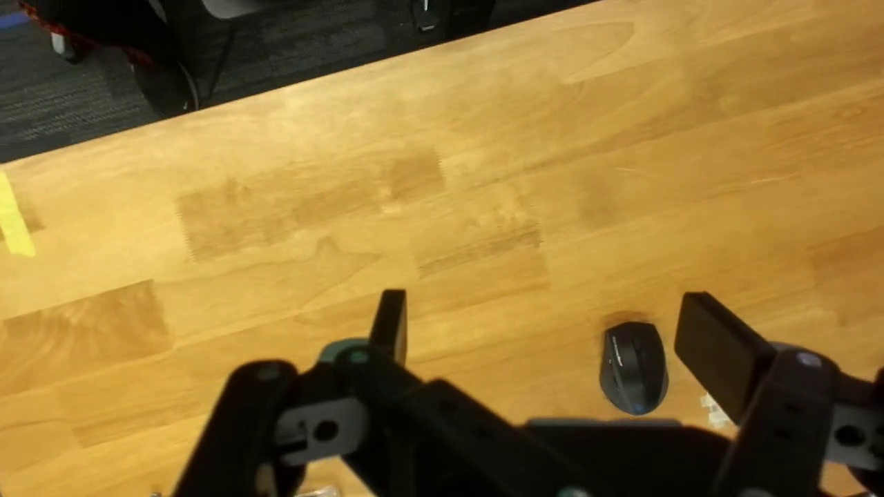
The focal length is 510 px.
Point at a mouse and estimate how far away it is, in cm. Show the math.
Location: (636, 373)
Opposite edges: (600, 368), (666, 368)
Span in pixels = 666 - 600 = 66 px
True span ≈ 6.6 cm
Distance = focal length · true span / span in pixels = 510 · 6.6 / 66 = 51.0 cm
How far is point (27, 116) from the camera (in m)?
1.256
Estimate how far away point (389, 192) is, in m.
0.531
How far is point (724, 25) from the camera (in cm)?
52.2
